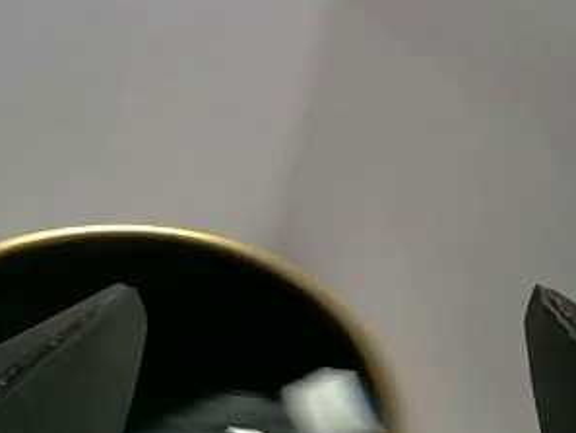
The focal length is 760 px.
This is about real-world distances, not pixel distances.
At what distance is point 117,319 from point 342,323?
0.231m

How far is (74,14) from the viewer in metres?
0.562

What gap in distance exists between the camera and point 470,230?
549mm

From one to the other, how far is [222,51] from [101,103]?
0.105m

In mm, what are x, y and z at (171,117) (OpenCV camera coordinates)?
(-95, -82, 643)

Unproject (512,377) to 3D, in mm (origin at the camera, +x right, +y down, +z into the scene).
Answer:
(159, 114, 523)

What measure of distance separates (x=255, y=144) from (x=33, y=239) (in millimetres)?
356

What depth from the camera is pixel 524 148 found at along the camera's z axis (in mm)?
492

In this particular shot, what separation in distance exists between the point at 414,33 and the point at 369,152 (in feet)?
0.374

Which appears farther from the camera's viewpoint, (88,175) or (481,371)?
(88,175)

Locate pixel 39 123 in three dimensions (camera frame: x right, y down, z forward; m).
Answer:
(-0.187, -0.071, 0.597)

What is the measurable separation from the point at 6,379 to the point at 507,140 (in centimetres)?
44.9

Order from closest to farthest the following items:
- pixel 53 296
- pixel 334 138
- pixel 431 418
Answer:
pixel 53 296
pixel 431 418
pixel 334 138

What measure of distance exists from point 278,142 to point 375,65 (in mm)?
127

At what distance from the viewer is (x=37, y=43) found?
0.563 metres

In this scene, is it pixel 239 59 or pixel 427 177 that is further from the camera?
pixel 239 59

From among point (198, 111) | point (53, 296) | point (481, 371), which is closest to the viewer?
point (53, 296)

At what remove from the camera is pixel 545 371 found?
0.137 m

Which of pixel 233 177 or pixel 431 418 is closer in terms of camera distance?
pixel 431 418

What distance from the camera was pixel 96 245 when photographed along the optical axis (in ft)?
1.244

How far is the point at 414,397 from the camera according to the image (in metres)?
0.630

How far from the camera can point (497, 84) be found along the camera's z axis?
0.509m

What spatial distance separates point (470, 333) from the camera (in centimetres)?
56.0
